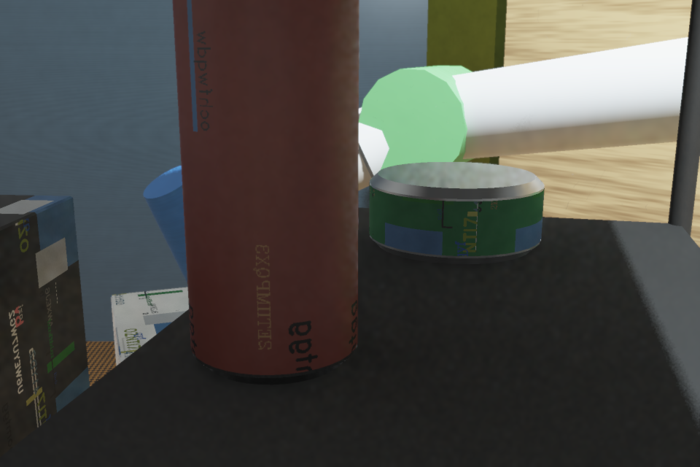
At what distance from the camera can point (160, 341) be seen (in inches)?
10.08

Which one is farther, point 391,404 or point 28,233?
point 28,233

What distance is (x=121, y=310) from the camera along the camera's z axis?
1.665 feet

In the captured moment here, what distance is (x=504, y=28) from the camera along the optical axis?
230.4 centimetres

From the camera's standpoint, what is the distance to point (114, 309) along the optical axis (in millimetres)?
509

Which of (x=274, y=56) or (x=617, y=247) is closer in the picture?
(x=274, y=56)

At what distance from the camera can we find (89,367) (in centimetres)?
250.7

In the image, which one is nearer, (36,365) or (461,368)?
(461,368)

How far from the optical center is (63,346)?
29.7cm

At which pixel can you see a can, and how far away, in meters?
(456, 211), 0.335 meters

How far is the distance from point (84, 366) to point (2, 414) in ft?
0.209

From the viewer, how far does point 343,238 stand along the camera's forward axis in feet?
0.724

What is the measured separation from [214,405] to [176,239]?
508mm

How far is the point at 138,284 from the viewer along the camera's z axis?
8.760 ft

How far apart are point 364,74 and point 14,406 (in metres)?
2.302

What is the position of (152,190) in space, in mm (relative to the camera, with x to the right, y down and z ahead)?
(-182, -40, 701)

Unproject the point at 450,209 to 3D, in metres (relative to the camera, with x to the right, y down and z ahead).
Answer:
(0.044, -0.010, 0.335)

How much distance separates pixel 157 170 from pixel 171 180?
76.28 inches
